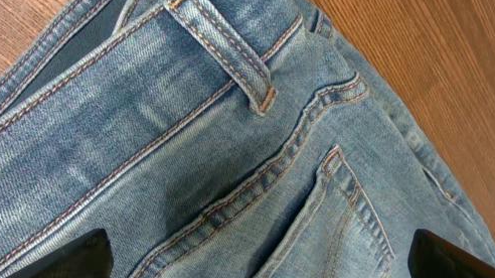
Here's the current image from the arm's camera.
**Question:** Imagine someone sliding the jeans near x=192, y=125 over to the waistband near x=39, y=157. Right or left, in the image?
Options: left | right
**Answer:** left

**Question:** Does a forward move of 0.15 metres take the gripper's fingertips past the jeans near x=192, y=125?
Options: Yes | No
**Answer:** Yes

